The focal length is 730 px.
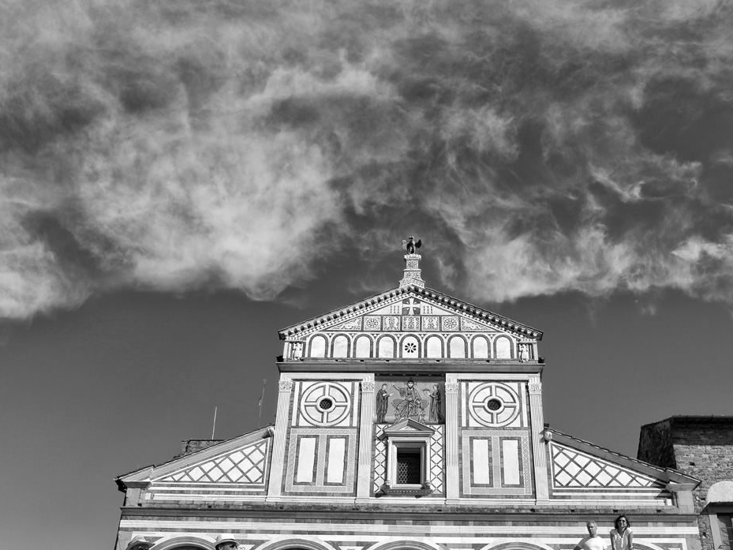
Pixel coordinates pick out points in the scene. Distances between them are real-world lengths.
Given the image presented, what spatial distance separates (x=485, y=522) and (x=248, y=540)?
22.3ft

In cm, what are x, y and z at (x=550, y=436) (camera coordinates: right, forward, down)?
(570, 2228, 503)

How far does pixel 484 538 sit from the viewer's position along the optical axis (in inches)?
808

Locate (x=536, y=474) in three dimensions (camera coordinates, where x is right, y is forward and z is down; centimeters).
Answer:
(513, 2165, 603)

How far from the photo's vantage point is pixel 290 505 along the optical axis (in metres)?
21.4

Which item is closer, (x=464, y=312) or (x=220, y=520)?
(x=220, y=520)

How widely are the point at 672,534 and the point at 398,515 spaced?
7.85 metres

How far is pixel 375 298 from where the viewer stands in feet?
84.8

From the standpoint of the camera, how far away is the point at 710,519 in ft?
72.6

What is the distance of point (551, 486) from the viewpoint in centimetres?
2144

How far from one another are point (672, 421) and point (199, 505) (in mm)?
15312

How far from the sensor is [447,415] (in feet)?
75.5

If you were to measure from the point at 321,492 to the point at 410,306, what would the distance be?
7296 mm

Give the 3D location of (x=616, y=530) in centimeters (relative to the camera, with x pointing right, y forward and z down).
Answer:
(451, 1288, 462)

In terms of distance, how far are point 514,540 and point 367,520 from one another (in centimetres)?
424

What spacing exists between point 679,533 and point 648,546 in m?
1.00

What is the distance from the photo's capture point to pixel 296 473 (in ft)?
72.9

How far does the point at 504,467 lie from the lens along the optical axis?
2188 cm

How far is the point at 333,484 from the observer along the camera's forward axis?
862 inches

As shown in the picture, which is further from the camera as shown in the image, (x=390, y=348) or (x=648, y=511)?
(x=390, y=348)
